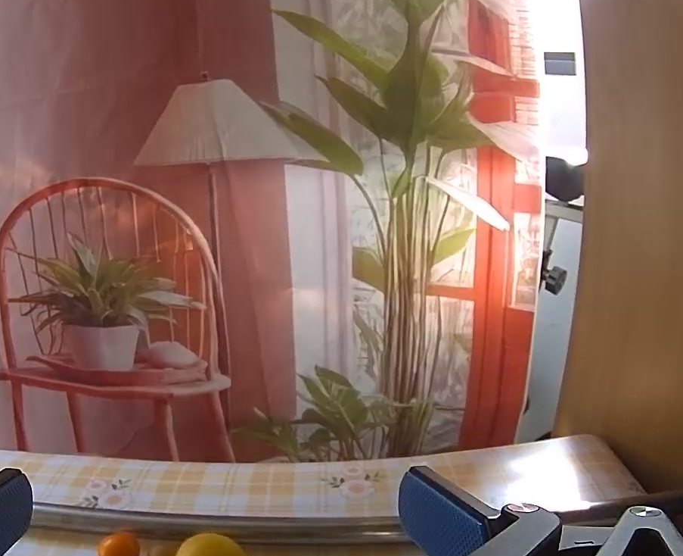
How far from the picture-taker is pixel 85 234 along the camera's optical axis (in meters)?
0.841

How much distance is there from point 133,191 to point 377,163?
0.368 m

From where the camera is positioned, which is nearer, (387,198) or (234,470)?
(234,470)

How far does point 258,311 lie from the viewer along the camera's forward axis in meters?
0.886

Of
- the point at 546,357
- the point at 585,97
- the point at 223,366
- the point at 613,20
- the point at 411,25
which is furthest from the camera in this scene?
the point at 546,357

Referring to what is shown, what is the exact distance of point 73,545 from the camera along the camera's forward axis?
0.472 m

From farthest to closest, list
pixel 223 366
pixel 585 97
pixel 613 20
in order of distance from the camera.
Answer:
pixel 223 366, pixel 585 97, pixel 613 20

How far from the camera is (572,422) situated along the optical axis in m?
0.736

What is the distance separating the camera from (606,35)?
582 millimetres

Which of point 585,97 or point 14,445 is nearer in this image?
point 585,97

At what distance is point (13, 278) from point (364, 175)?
614mm

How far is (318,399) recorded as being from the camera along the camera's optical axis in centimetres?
92.6

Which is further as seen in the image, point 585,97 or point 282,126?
point 282,126

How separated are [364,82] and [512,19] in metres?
0.245

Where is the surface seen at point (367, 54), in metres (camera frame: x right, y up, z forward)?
(0.049, 0.314, 0.762)

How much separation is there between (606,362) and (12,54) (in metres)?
0.980

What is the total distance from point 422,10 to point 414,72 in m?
0.094

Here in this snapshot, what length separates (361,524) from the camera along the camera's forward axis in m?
0.500

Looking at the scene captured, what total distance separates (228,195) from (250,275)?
0.420ft

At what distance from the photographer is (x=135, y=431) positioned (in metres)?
0.946

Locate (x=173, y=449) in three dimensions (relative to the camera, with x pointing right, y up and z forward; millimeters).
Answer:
(-296, -307, 953)

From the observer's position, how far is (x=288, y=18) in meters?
0.746

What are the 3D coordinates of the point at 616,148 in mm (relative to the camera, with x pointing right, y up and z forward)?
(336, 159, 614)
